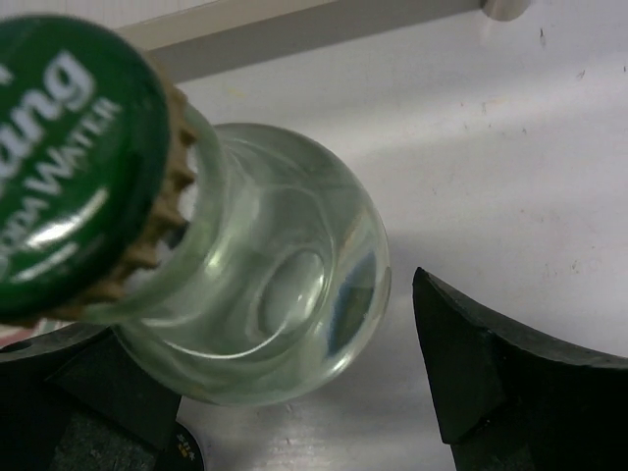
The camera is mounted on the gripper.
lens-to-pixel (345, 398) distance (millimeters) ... 178
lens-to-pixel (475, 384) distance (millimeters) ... 89
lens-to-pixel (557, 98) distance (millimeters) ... 195
